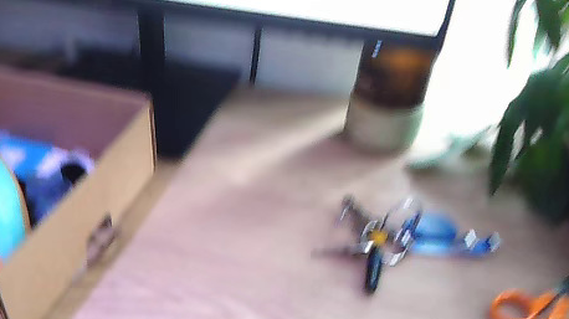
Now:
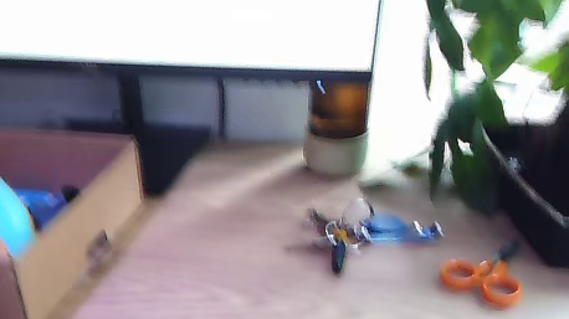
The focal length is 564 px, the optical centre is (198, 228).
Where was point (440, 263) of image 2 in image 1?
[491, 292]
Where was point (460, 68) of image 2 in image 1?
[555, 42]
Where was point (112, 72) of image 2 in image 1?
[131, 3]
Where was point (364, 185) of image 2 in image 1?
[413, 167]
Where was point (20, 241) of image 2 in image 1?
[8, 238]
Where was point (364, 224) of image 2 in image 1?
[408, 226]
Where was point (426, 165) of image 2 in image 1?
[490, 148]
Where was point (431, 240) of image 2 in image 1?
[484, 256]
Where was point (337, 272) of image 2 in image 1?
[370, 291]
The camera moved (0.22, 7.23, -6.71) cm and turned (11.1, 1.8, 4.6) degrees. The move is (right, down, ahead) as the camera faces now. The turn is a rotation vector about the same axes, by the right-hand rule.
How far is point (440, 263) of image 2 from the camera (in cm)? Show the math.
Same point in image 1: (491, 292)
Lens distortion: small
Without the rotation = (491, 292) rotated by (-11.1, -1.8, -4.6) degrees = (488, 380)
Disparity in y = 380 − 263 = 117 px
Pixels from centre = 380 − 228 = 152 px
Depth = (focal length × move down − pixels from centre × move ahead) / disparity = (564 × 7.23 − 152 × (-6.71)) / 117 = (4077.72 − (-1019.92)) / 117 = 5097.64 / 117 = 43.6 cm
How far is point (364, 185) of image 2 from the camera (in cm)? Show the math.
Same point in image 1: (413, 167)
Lens distortion: small
Without the rotation = (413, 167) rotated by (-11.1, -1.8, -4.6) degrees = (391, 260)
Disparity in y = 260 − 185 = 75 px
Pixels from centre = 260 − 228 = 32 px
Depth = (focal length × move down − pixels from centre × move ahead) / disparity = (564 × 7.23 − 32 × (-6.71)) / 75 = (4077.72 − (-214.72)) / 75 = 4292.44 / 75 = 57.2 cm
